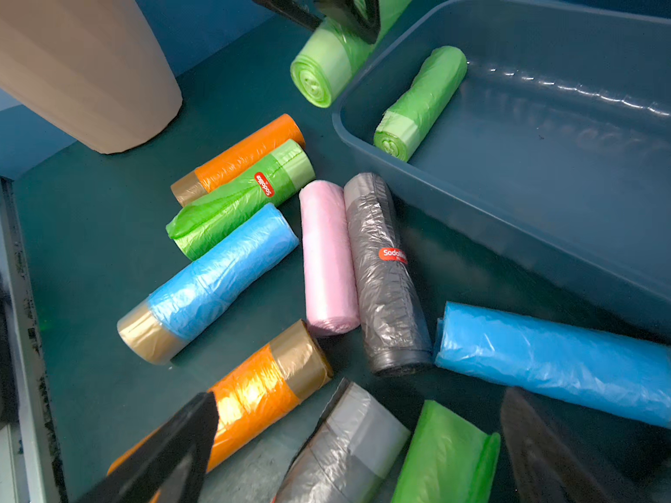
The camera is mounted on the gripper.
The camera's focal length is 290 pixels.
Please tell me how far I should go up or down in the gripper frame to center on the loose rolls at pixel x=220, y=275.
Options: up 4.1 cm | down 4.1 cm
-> down 4.1 cm
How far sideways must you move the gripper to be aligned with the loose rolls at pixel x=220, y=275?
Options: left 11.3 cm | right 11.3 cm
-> left 11.3 cm
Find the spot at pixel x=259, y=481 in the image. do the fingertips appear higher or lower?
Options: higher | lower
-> higher
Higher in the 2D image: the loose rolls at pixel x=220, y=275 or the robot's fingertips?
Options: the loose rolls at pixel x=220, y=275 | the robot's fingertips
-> the loose rolls at pixel x=220, y=275
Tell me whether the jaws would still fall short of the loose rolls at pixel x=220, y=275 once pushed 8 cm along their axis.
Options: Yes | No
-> Yes
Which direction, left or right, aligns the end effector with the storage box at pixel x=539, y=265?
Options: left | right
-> right
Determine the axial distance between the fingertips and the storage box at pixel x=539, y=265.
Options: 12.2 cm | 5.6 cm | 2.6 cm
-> 12.2 cm
